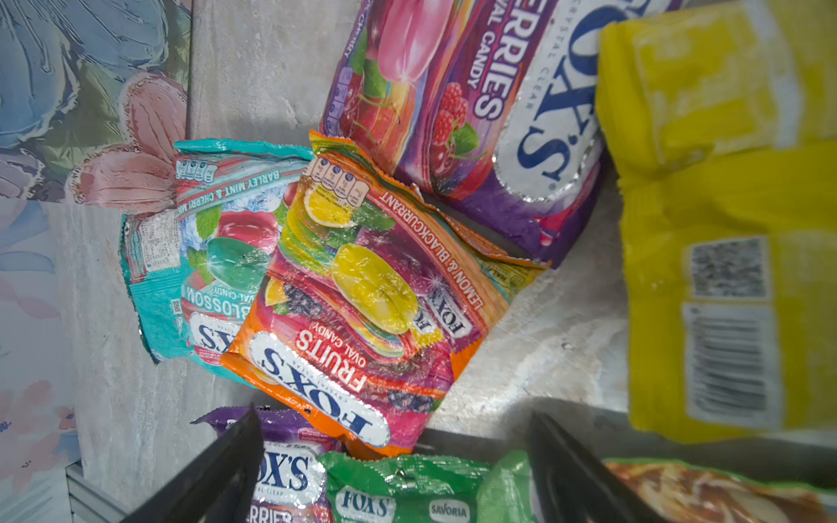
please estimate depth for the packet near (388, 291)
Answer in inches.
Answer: 6.0 inches
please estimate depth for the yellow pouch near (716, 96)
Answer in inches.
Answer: 3.3 inches
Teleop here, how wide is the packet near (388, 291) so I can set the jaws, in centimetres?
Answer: 11.7 centimetres
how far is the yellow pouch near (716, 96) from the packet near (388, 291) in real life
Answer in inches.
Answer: 5.2 inches
